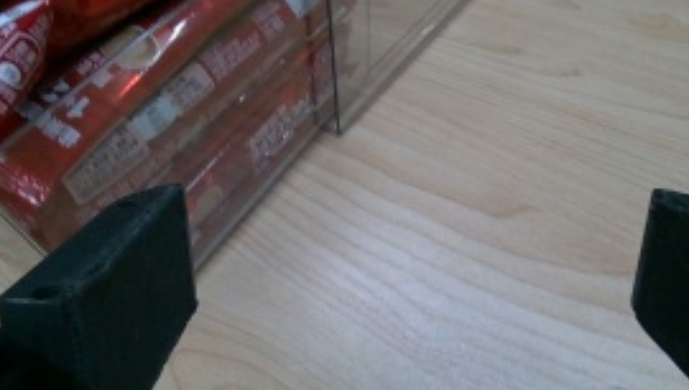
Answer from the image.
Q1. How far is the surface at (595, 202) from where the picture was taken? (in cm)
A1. Roughly 22.7 centimeters.

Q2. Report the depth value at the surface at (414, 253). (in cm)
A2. It's roughly 21.6 centimeters from the lens.

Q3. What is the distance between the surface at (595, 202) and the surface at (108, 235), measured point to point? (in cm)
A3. roughly 20.4 centimeters

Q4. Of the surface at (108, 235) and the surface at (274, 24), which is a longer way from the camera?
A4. The surface at (274, 24) sits farther back.

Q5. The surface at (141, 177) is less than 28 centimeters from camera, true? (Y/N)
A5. Y

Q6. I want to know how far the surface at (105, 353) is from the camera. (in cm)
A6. It's about 6.7 centimeters away.

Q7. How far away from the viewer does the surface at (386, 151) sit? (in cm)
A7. About 25.1 centimeters.

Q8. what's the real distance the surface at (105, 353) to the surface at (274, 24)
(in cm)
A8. Looks like 14.9 centimeters.

